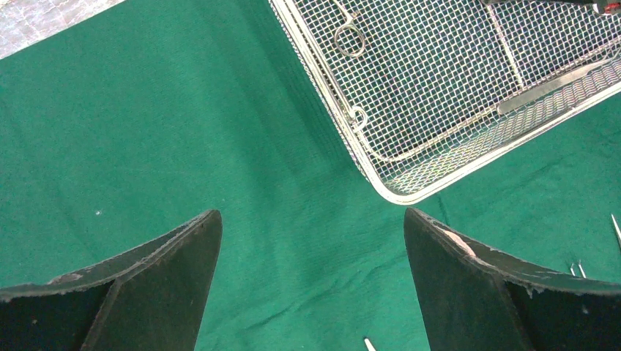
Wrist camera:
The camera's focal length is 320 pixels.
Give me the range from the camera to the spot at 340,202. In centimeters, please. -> 29.0 centimeters
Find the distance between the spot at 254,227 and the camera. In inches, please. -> 11.3 inches
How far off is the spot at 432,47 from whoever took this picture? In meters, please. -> 0.280 meters
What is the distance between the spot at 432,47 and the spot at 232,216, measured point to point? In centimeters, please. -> 23.4 centimeters
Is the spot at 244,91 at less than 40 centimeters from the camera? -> Yes
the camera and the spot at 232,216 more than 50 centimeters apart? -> No
